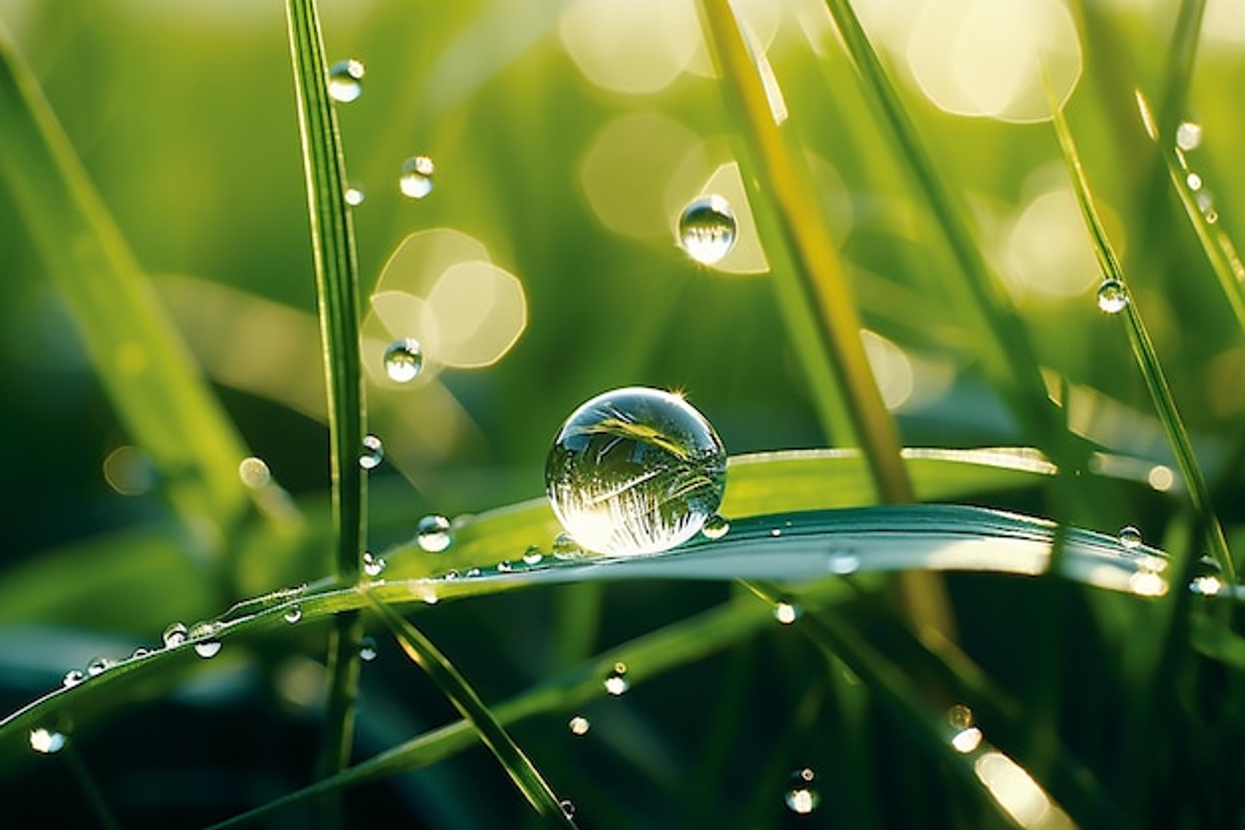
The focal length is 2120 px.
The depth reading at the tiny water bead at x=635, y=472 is 63 millimetres.
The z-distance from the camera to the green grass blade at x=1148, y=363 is 60 millimetres.
